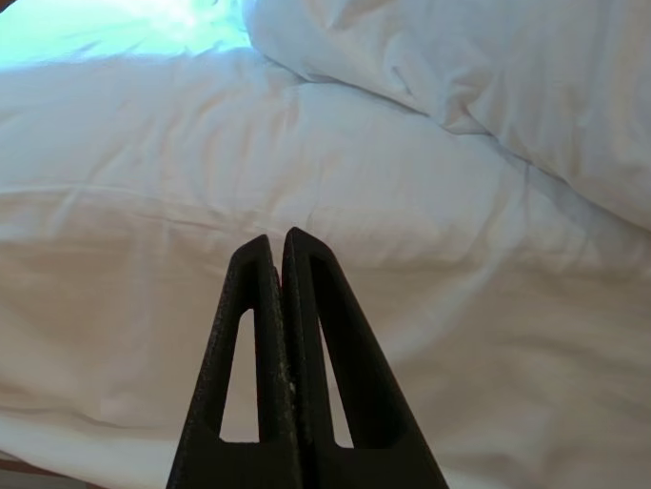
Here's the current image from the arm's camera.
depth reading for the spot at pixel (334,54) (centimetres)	48.7
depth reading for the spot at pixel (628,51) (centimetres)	37.7
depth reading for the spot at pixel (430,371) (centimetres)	44.7
